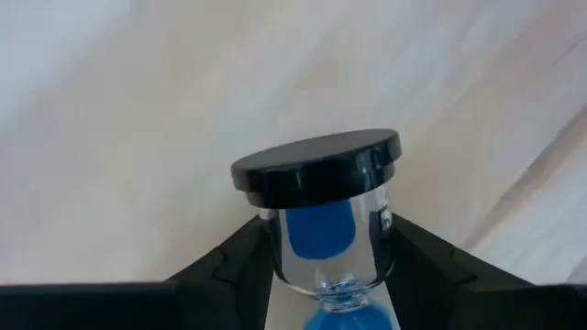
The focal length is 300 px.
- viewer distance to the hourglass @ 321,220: 3.1 in
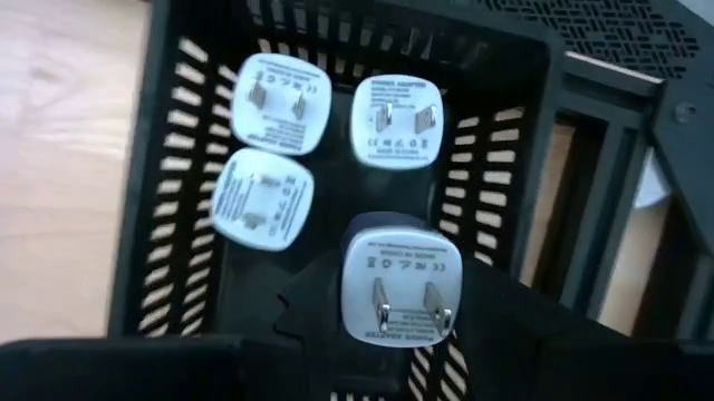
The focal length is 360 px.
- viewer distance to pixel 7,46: 5.6 in
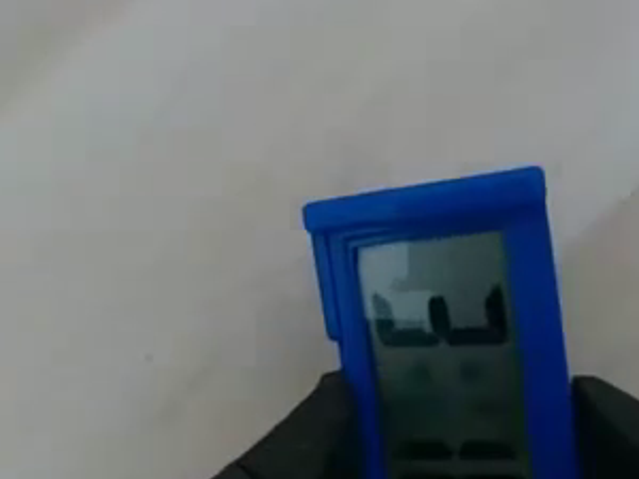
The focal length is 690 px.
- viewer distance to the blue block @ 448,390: 3.8 in
